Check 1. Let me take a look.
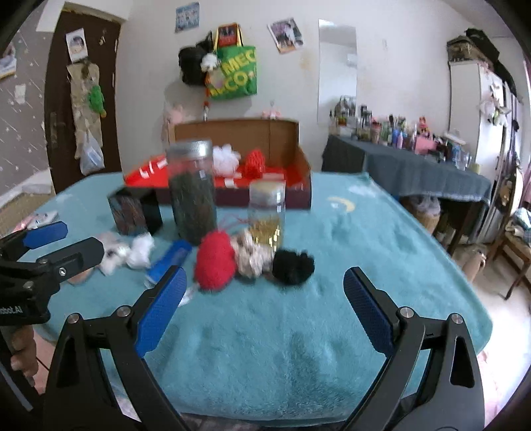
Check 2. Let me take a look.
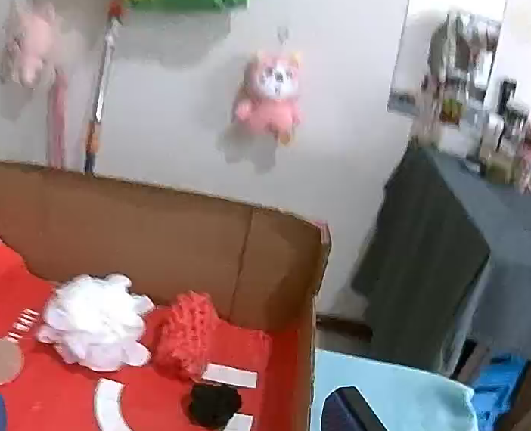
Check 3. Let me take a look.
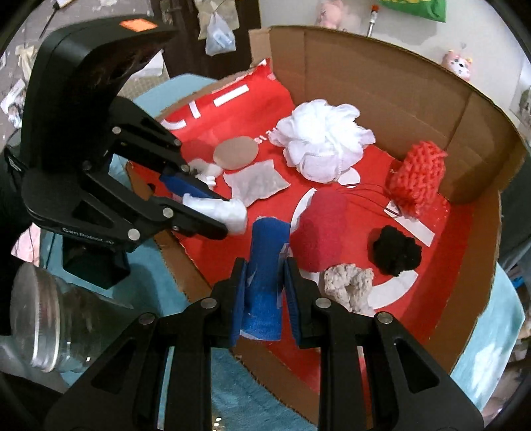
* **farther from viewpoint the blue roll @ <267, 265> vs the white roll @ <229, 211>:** white roll
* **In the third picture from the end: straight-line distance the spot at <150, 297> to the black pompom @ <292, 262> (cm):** 13.2
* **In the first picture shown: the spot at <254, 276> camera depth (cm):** 20.5
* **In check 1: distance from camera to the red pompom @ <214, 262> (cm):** 18.4
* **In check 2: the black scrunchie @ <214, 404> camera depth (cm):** 35.4
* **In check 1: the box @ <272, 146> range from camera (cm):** 54.1
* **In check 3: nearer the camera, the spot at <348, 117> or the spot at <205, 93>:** spot at <348, 117>
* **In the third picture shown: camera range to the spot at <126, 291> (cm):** 16.3
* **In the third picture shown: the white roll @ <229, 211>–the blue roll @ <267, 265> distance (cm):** 5.4
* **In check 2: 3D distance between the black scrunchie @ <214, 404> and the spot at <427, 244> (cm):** 80.4
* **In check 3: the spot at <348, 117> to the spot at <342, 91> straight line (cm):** 8.3
